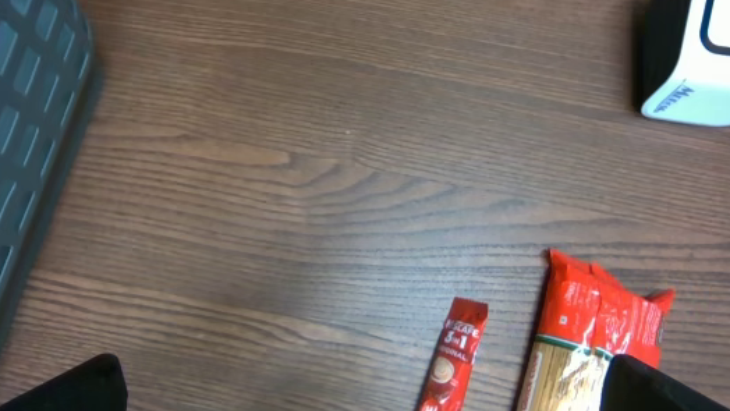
Question: distance from camera to the point at (x=287, y=272)? [m]
Answer: 0.332

Question: Report the depth value at the point at (x=287, y=371). [m]
Answer: 0.314

Question: distance camera the point at (x=514, y=351)
[m]
Answer: 0.329

